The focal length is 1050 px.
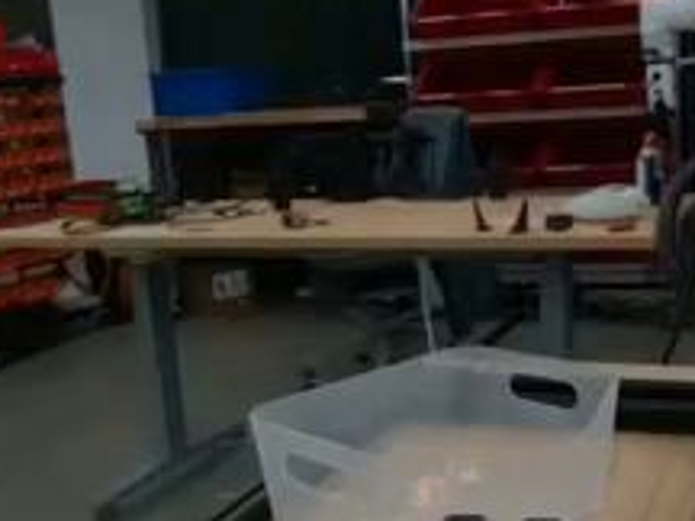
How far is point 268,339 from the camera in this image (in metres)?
4.774

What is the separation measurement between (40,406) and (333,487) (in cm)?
392.3

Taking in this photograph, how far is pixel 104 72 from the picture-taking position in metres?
6.048

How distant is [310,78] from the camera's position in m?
5.730

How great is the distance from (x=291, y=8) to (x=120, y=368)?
2190mm

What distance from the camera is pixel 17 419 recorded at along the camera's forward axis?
4081 millimetres

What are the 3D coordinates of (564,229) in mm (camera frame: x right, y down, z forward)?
(534, -71, 2545)

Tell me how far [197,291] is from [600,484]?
5.023m

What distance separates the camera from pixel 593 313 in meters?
3.736

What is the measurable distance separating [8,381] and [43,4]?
8.117 ft

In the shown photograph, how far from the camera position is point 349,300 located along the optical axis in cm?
516.3

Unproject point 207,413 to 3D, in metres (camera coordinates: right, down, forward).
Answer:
(-0.494, 0.552, 3.740)

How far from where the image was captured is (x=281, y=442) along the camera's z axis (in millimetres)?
588

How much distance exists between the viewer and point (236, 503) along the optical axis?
2.105 ft

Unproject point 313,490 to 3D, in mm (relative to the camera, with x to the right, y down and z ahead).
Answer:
(-18, 130, 578)

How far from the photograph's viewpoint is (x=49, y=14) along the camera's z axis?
20.246ft
